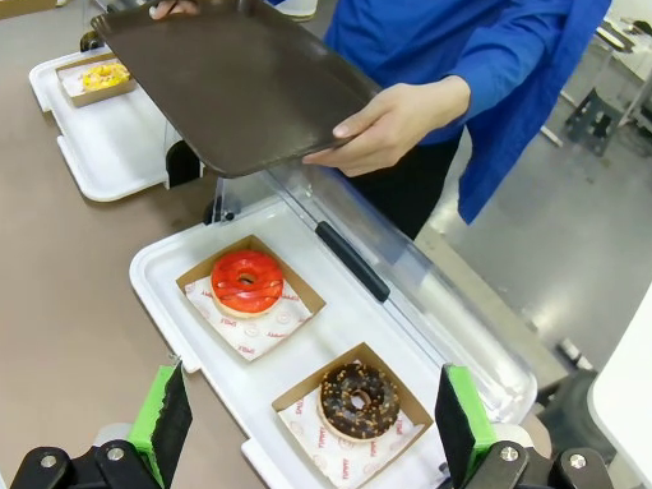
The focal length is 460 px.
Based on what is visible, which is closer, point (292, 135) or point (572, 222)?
point (292, 135)

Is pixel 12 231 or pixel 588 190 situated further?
pixel 588 190

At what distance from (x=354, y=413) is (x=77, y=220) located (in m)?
0.46

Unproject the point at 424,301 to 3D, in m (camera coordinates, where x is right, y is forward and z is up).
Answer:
(0.088, 0.405, -0.051)

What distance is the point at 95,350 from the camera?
1.611 ft

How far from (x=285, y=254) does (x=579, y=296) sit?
1.99 metres

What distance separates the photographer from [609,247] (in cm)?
240.8

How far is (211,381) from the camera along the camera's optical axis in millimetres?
484

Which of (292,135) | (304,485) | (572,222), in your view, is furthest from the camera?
(572,222)

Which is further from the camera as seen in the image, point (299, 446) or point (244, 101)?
point (244, 101)

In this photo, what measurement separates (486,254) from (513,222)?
1.111ft

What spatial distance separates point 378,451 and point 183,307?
0.29 metres

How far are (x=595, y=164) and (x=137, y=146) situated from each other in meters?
3.27

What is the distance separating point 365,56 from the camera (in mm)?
737

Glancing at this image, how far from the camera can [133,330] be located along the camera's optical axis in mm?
520

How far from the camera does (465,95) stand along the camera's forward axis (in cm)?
48.9

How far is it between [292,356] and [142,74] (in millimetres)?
391

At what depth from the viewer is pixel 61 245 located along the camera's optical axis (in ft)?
1.86

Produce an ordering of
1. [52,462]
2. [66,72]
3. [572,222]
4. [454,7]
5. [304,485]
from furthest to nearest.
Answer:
1. [572,222]
2. [66,72]
3. [454,7]
4. [304,485]
5. [52,462]

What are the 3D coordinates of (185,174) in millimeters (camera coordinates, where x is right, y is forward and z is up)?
(-213, 677, 107)

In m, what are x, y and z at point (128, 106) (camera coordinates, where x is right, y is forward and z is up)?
(-0.361, 0.771, 0.255)

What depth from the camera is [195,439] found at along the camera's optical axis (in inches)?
18.00

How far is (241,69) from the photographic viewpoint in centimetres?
56.6
